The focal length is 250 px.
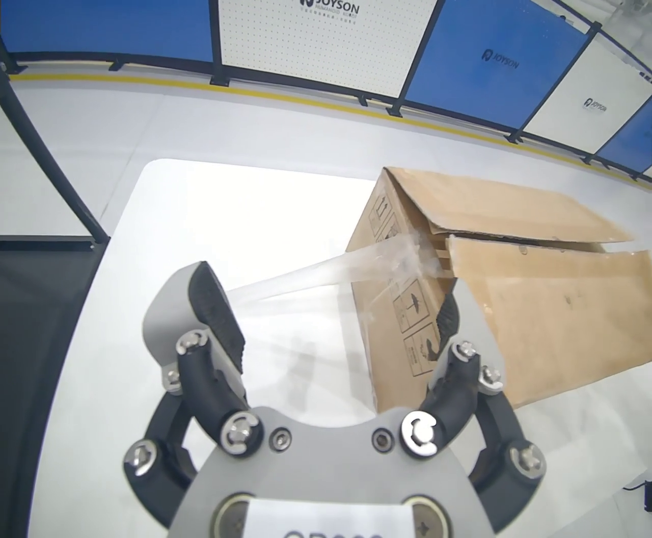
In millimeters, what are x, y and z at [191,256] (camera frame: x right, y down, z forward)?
(-197, -18, 333)

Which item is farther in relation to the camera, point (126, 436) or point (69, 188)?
point (69, 188)

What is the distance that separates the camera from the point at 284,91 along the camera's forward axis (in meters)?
1.93

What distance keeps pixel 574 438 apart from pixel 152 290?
616 millimetres

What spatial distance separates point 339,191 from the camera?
1.568 ft

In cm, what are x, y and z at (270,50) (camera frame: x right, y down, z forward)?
(-45.8, -160.2, 170.3)

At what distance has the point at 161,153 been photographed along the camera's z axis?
1.29 metres

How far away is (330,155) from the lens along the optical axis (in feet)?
5.39

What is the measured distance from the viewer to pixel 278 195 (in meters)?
0.43

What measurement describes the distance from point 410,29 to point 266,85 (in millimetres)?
1158

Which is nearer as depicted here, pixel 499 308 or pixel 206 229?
pixel 499 308

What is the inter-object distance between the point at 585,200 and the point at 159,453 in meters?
3.48

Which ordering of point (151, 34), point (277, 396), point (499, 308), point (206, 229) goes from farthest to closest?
point (151, 34), point (206, 229), point (277, 396), point (499, 308)

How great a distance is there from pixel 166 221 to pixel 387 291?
333 mm

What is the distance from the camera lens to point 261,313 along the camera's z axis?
1.031ft

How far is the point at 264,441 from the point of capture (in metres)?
0.06

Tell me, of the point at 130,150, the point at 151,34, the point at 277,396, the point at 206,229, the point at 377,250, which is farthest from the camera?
the point at 151,34

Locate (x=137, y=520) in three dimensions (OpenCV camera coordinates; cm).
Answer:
(-17.1, 22.0, 18.9)

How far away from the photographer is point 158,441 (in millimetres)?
68

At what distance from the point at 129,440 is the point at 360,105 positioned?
2509 mm

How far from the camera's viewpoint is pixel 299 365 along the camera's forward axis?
0.29 m

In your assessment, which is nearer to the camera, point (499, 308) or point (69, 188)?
point (499, 308)

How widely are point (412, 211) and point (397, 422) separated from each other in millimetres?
198
